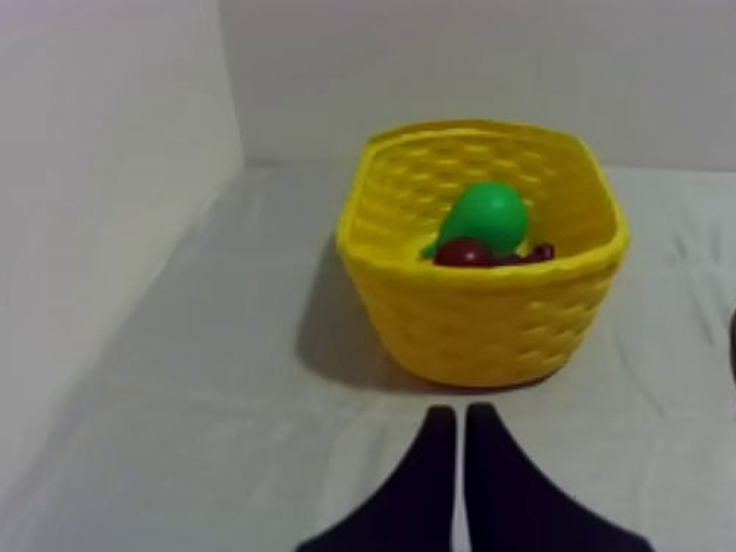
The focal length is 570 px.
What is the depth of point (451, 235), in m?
0.474
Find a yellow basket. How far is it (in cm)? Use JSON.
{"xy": [482, 326], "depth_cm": 33.6}
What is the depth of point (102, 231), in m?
0.436
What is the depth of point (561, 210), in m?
0.476
